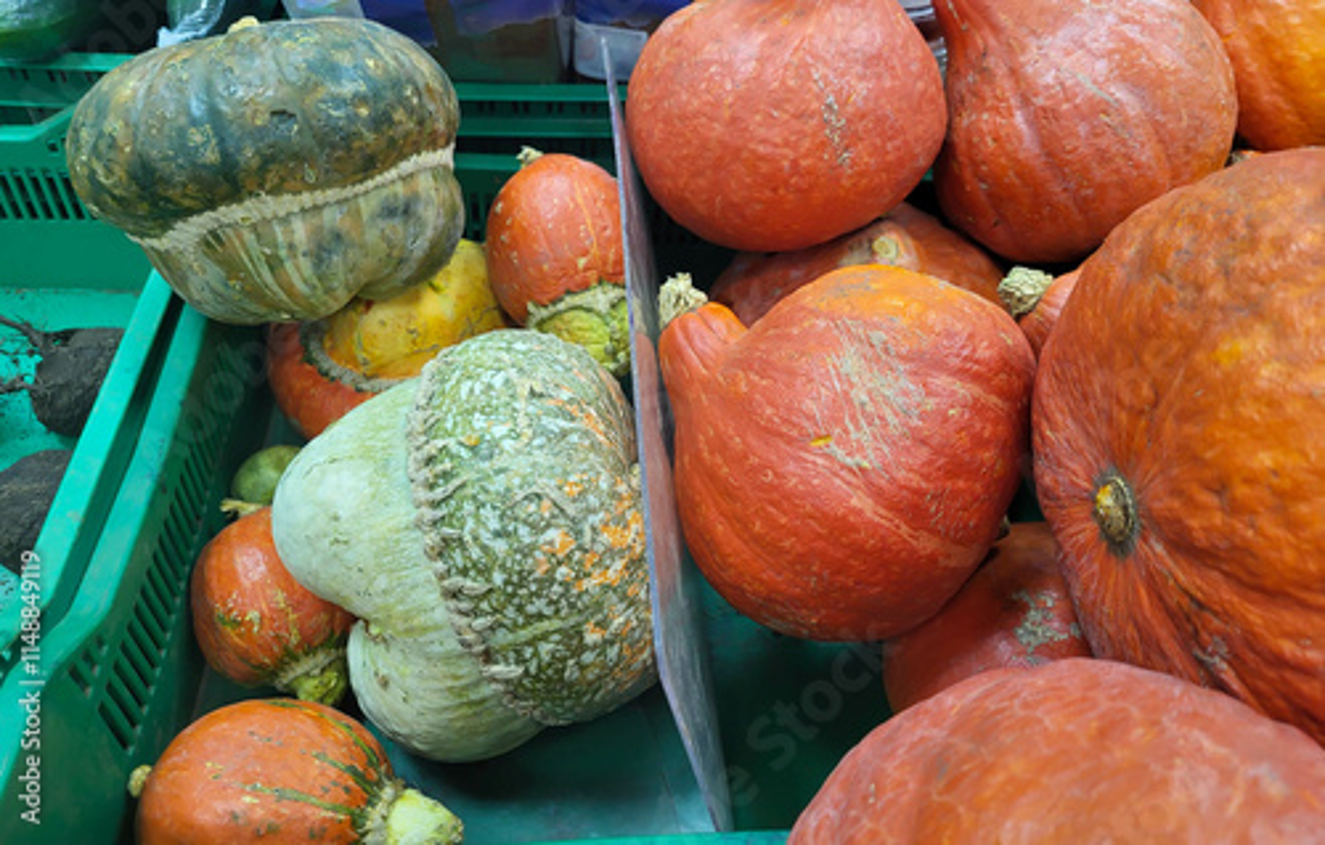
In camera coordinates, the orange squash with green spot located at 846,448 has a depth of 514 mm.
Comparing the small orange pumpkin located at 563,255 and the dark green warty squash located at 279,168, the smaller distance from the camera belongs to the dark green warty squash.
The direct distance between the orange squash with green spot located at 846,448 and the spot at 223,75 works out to 396 mm.
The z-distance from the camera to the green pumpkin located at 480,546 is 587 mm.
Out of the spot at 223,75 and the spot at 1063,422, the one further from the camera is the spot at 223,75.
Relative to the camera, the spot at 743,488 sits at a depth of 532 mm.
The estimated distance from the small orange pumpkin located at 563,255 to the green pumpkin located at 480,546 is 236 mm.
